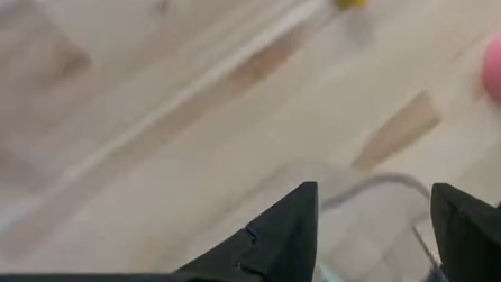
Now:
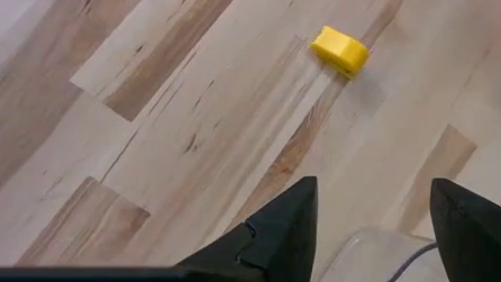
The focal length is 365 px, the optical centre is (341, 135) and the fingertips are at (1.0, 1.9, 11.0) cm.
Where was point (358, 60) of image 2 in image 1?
out of view
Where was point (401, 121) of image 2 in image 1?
[382, 70]
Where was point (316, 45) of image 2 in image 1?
out of view
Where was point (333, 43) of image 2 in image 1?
out of view
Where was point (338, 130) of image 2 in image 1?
[320, 54]
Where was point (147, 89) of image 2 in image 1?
out of view
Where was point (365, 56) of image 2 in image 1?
out of view
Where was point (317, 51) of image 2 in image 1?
out of view
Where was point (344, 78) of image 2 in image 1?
[343, 4]
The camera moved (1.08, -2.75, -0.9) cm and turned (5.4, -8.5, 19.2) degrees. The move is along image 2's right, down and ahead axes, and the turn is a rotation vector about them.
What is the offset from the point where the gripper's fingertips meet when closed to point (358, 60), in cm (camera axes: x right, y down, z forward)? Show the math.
In image 1: out of view, so can't triangulate
Depth ≈ 24.8 cm
Right of the camera = (x - centre x) * depth / focal length = (358 - 341) * 24.8 / 365 = 1.2 cm
Down from the camera = (y - centre y) * depth / focal length = (60 - 135) * 24.8 / 365 = -5.1 cm
Offset = (right, down, depth) - fingertips = (1.2, -5.1, 24.8) - (1.0, 1.9, 11.0) = (0.2, -7.0, 13.8) cm
Between the fingers? no
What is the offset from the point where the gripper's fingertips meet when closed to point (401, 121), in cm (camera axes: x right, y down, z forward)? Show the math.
In image 1: (382, 70)
Lens distortion: small
With the camera's turn undone = (382, 70) rotated by (-5.4, 8.5, -19.2) degrees = (418, 84)
Disparity in y = 84 - 121 = -37 px
Pixels from centre = 84 - 135 = -51 px
Depth = (focal length * move down - pixels from centre * move ahead) / disparity = (365 * (-2.75) - (-51) * (-0.9)) / (-37) = (-1003.75 - 45.9) / (-37) = -1049.65 / (-37) = 28.4 cm
Right of the camera = (x - centre x) * depth / focal length = (401 - 341) * 28.4 / 365 = 4.7 cm
Down from the camera = (y - centre y) * depth / focal length = (121 - 135) * 28.4 / 365 = -1.1 cm
Offset = (right, down, depth) - fingertips = (4.7, -1.1, 28.4) - (1.0, 1.9, 11.0) = (3.7, -3.0, 17.4) cm
Between the fingers? no
